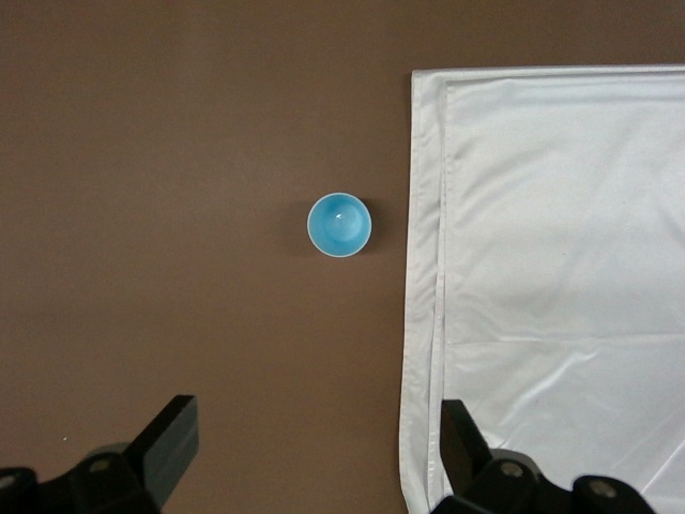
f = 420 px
Estimate the distance from the camera to pixel (531, 327). Give it in centimeters. A rough figure will do. Digits only.

58

From this vantage point, how far off is pixel (248, 320) (centimeters)? A rough figure will do. Digits only.

60

Tell me the distance between pixel (135, 124) and pixel (248, 320). Give it in centimeters. A rough figure will do. Digits only.

32

